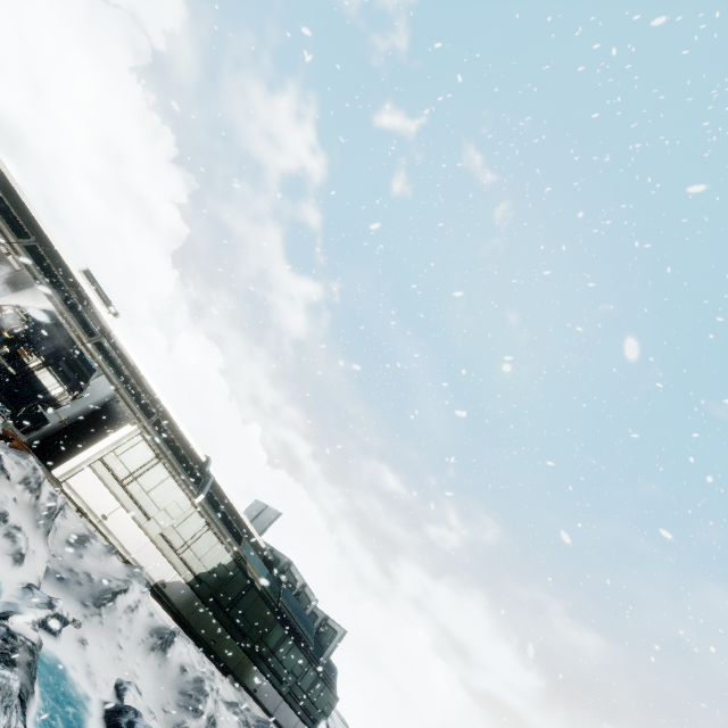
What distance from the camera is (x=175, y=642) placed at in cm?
1072

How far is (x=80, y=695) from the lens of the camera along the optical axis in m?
6.64

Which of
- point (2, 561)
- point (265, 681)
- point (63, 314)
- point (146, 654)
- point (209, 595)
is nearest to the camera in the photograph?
point (2, 561)

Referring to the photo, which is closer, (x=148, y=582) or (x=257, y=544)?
(x=148, y=582)

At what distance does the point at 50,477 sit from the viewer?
439 inches

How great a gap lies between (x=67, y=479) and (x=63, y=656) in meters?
6.60

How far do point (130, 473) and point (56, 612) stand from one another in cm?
660

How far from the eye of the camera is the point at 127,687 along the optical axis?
311 inches

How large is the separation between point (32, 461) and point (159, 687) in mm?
6511

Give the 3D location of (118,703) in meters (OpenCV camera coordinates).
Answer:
(-4.87, 6.75, 7.23)

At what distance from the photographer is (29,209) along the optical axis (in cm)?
1349

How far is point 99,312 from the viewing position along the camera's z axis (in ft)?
48.9

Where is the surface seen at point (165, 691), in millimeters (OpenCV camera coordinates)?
(-5014, 8261, 9195)

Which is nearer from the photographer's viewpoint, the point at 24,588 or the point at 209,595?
the point at 24,588

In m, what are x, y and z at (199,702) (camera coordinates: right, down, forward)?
(-4.35, 8.96, 9.63)

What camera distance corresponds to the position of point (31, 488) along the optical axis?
8.76 metres

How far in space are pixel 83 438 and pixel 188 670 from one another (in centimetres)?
790

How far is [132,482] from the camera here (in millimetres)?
13148

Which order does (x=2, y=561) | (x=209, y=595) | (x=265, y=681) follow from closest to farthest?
(x=2, y=561)
(x=209, y=595)
(x=265, y=681)

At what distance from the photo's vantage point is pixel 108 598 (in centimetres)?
906

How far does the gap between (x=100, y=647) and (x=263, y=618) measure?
396 inches

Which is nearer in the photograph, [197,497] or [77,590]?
[77,590]

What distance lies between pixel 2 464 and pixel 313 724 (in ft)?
64.6
